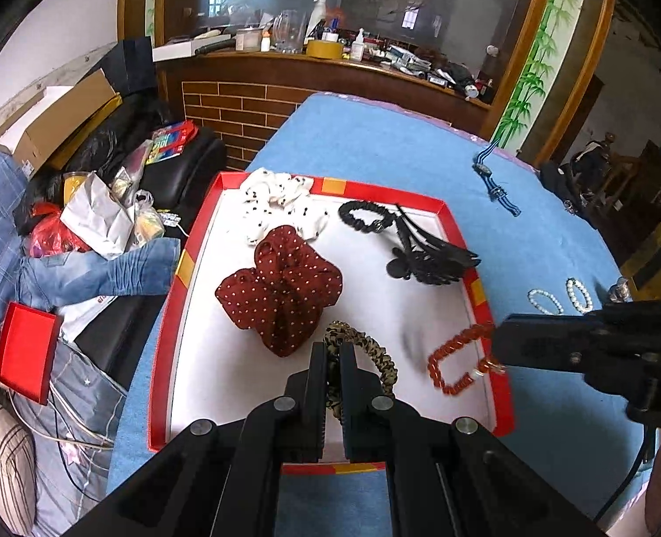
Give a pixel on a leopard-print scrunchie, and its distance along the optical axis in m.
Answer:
(377,358), 0.149 m

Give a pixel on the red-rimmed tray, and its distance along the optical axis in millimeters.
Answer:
(449,222), 292 millimeters

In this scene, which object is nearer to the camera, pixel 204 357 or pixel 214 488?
pixel 214 488

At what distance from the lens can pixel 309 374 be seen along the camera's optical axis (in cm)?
9.5

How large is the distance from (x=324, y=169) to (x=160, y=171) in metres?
0.671

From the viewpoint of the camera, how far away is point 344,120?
477 millimetres

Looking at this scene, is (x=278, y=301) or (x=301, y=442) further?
(x=278, y=301)

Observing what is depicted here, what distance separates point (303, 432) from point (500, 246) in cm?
36.7

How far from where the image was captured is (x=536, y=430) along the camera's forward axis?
17.4cm

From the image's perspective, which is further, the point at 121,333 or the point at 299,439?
the point at 121,333

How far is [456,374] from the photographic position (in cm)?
19.9

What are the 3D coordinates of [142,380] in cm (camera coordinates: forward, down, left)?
(16.1, 8.5, 14.8)

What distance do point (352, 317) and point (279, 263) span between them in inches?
2.85

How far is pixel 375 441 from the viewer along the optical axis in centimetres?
6.6

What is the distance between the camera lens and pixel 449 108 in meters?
0.670

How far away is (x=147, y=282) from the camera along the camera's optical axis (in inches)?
22.69

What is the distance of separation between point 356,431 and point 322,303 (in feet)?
0.410

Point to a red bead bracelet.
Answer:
(456, 360)

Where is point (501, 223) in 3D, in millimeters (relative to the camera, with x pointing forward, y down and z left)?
(364, -75, -271)

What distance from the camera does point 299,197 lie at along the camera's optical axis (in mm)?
249
